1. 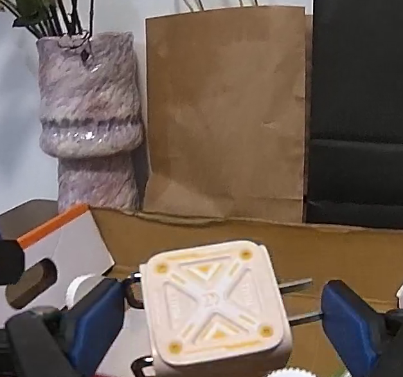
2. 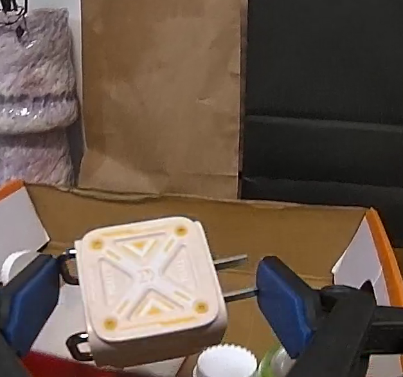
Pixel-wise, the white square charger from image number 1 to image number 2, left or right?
Left
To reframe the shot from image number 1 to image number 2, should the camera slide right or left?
Right
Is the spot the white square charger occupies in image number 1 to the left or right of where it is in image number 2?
Right
